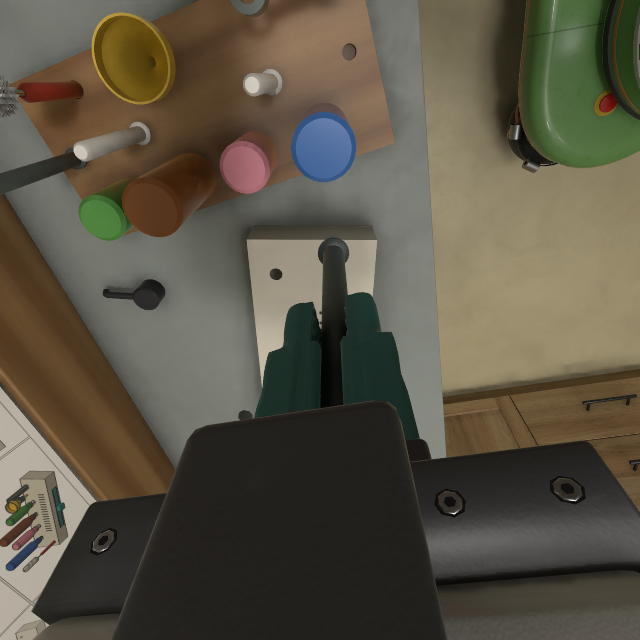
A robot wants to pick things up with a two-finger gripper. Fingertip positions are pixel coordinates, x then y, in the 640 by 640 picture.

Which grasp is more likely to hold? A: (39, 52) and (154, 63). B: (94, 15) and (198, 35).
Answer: B

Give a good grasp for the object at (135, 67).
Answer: [[138, 106], [159, 12]]

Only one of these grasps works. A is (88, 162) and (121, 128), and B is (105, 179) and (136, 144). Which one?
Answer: A

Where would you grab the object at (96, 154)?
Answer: [[84, 121], [123, 167]]

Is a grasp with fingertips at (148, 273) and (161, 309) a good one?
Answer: Yes

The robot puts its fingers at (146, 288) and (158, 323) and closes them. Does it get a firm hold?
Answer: No

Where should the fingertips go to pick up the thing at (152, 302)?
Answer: [[139, 263], [147, 316]]

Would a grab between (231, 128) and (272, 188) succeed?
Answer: Yes

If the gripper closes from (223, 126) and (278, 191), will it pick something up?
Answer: Yes

